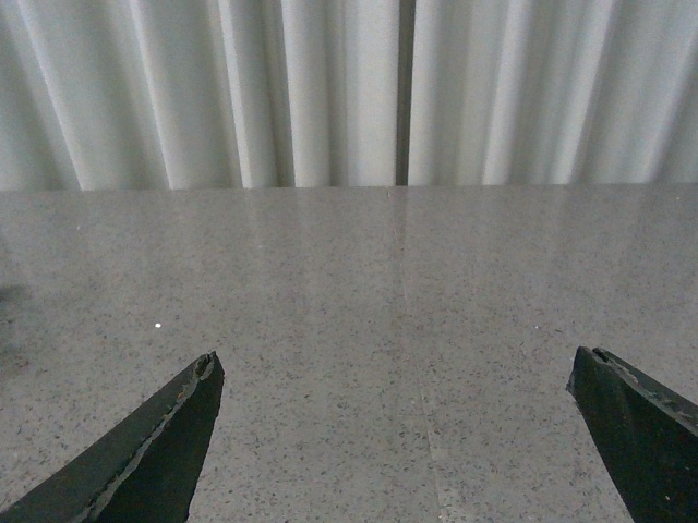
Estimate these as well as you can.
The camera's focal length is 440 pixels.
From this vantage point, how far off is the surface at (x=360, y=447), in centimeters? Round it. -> 27 centimeters
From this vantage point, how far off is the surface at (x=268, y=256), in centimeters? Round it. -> 48 centimeters
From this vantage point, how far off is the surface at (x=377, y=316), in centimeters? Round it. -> 39 centimeters
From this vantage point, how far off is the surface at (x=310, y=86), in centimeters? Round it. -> 63 centimeters
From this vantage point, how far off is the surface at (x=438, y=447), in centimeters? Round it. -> 27 centimeters
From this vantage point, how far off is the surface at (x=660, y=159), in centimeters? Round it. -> 68 centimeters
